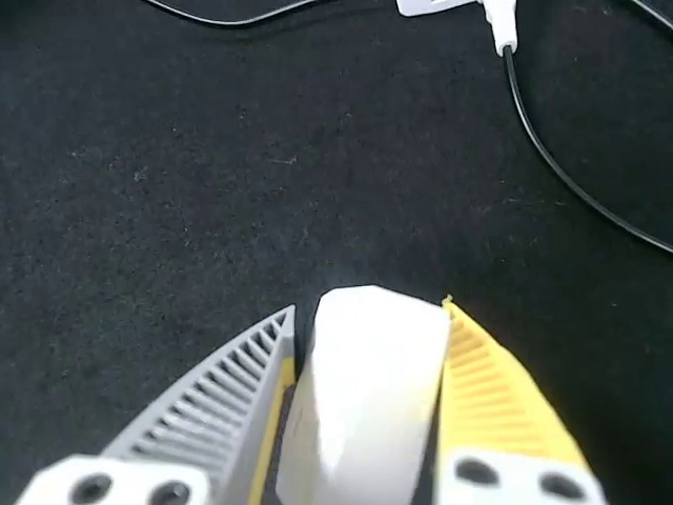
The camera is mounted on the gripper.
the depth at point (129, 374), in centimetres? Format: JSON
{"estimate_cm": 17.9}
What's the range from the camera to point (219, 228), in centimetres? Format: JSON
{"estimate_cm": 19.2}
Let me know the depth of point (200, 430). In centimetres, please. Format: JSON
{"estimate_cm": 8.6}
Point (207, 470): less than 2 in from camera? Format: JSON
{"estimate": false}
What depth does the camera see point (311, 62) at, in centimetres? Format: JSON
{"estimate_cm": 21.3}
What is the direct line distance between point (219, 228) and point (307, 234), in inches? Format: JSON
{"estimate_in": 1.5}
